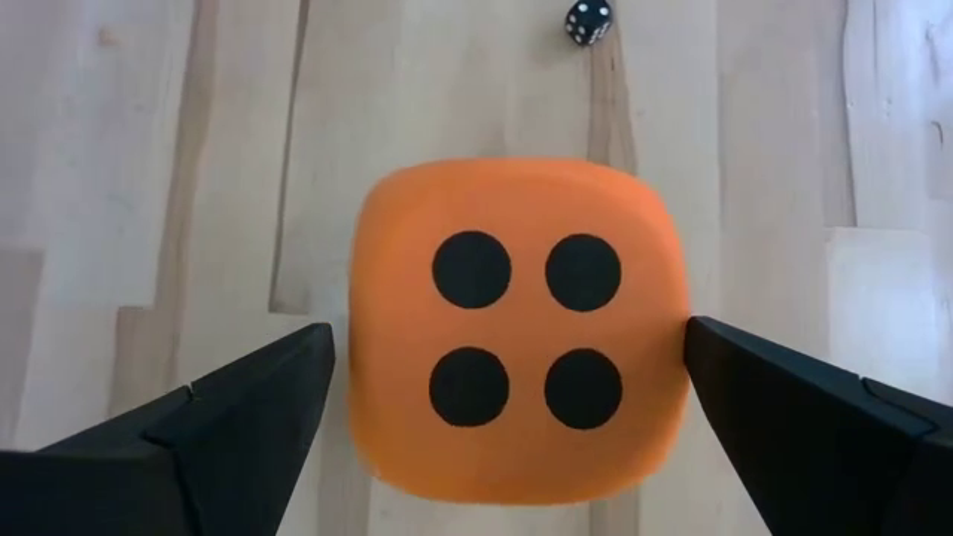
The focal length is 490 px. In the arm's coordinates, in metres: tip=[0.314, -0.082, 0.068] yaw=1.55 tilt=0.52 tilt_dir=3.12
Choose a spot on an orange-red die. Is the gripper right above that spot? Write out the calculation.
Orange-red die: at (521, 295)
Going straight down, the gripper lands at: (520, 347)
Offset right in the image ≈ 0.000 m
Offset up in the image ≈ 0.011 m
Image right, in the arm's axes = (cos(yaw), sin(yaw)) = (cos(1.55), sin(1.55)) = (0.021, 1.000)
Image up, in the arm's axes = (-sin(yaw), cos(yaw)) = (-1.000, 0.021)
Move = offset right * image right + offset up * image up = 0.000 * (0.021, 1.000) + 0.011 * (-1.000, 0.021) = (-0.011, 0.000) m
New position = tip + move = (0.314, -0.082) + (-0.011, 0.000) = (0.303, -0.082) m
Length of the move = sqrt((-0.011)^2 + 0.000^2) = 0.011 m
Lined up (within 0.02 m)? 0.011 < 0.02, so yes
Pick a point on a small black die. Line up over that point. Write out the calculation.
Small black die: at (581, 24)
Going straight down, the gripper lands at: (520, 347)
Offset right in the image ≈ 0.032 m
Offset up in the image ≈ 0.126 m
Image right, in the arm's axes = (cos(yaw), sin(yaw)) = (cos(1.55), sin(1.55)) = (0.021, 1.000)
Image up, in the arm's axes = (-sin(yaw), cos(yaw)) = (-1.000, 0.021)
Move = offset right * image right + offset up * image up = 0.032 * (0.021, 1.000) + 0.126 * (-1.000, 0.021) = (-0.125, 0.035) m
New position = tip + move = (0.314, -0.082) + (-0.125, 0.035) = (0.189, -0.047) m
Length of the move = sqrt((-0.125)^2 + 0.035^2) = 0.130 m
Lined up before the move (within 0.02 m)? 0.130 >= 0.02, so no
